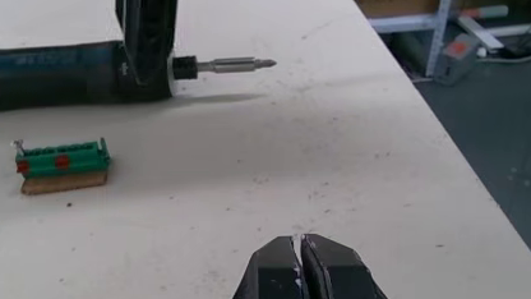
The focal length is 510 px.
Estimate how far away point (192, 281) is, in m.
0.221
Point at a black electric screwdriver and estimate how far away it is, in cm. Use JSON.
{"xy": [137, 68], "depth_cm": 30.1}
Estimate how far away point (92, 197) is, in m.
0.262
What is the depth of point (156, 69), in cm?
30.5
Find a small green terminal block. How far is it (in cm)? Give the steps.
Position in the image: (49, 161)
Opposite edges: (16, 159), (109, 157)
Span in the image = √((109 − 16)² + (159 − 157)²) = 93 px
Real span ≈ 4.7 cm
Distance = focal length × real span ÷ span in the image = 510 × 4.7 ÷ 93 = 25.8 cm
